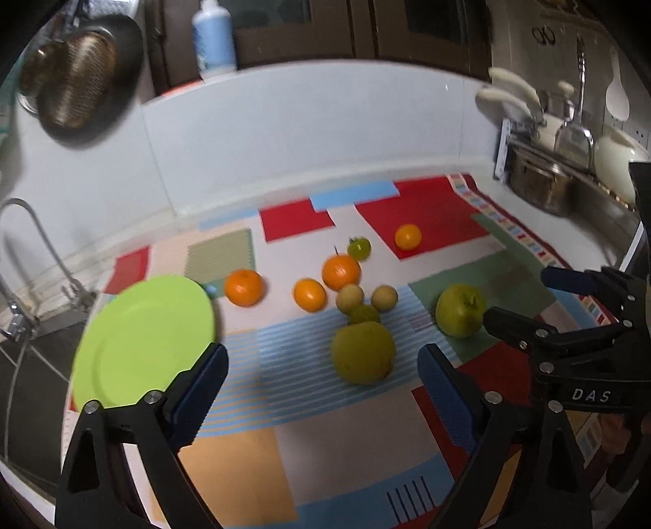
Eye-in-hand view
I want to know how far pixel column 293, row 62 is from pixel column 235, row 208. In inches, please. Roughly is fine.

10 in.

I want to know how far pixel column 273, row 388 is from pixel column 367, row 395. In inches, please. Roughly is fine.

3 in.

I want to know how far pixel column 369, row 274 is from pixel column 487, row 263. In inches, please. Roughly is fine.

6 in.

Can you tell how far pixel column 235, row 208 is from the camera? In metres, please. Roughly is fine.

0.38 m.

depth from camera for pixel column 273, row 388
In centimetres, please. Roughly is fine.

19 cm.

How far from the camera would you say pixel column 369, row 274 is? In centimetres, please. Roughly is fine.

28 cm.

